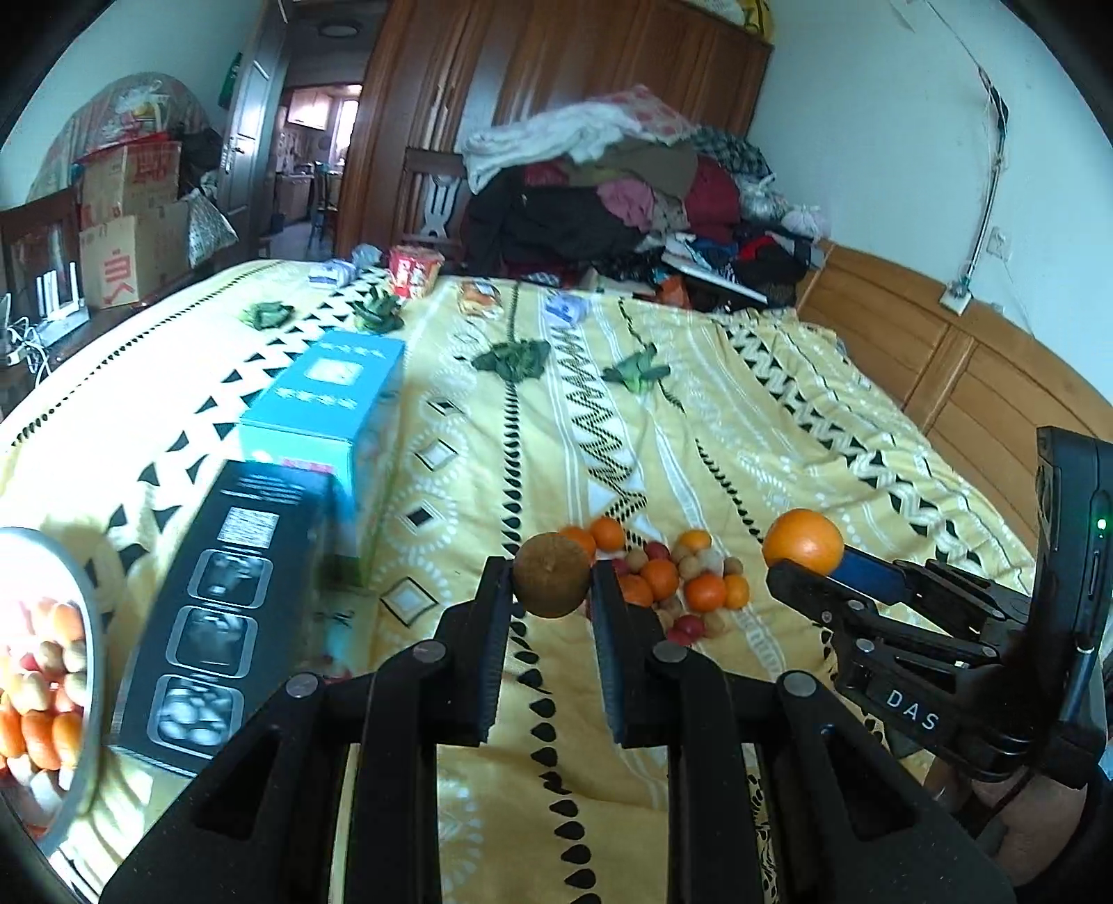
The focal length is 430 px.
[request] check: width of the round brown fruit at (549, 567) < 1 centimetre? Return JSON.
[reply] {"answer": false}
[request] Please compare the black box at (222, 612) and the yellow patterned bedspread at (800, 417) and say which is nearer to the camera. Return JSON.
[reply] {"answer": "black box"}
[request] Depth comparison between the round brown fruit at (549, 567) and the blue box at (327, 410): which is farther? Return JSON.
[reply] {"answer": "blue box"}
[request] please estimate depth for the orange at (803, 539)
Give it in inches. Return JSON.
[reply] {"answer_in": 6.7}
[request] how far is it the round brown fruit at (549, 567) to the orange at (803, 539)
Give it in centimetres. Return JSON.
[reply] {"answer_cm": 13.1}
